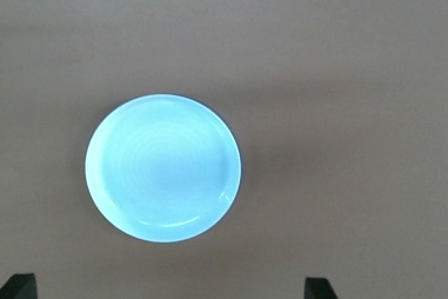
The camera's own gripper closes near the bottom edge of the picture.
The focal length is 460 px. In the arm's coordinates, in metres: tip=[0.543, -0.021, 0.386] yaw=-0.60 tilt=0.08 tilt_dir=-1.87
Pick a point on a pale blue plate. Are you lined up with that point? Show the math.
Pale blue plate: at (164, 161)
Where the gripper would land: (184, 111)
Offset right in the image ≈ -0.026 m
Offset up in the image ≈ -0.061 m
Image right, in the arm's axes = (cos(yaw), sin(yaw)) = (cos(-0.60), sin(-0.60)) = (0.825, -0.565)
Image up, in the arm's axes = (-sin(yaw), cos(yaw)) = (0.565, 0.825)
Move = offset right * image right + offset up * image up = -0.026 * (0.825, -0.565) + (-0.061) * (0.565, 0.825) = (-0.056, -0.036) m
New position = tip + move = (0.543, -0.021) + (-0.056, -0.036) = (0.487, -0.057) m
Length of the move = sqrt((-0.056)^2 + (-0.036)^2) = 0.067 m
Lined up (within 0.02 m)? 0.067 >= 0.02, so no
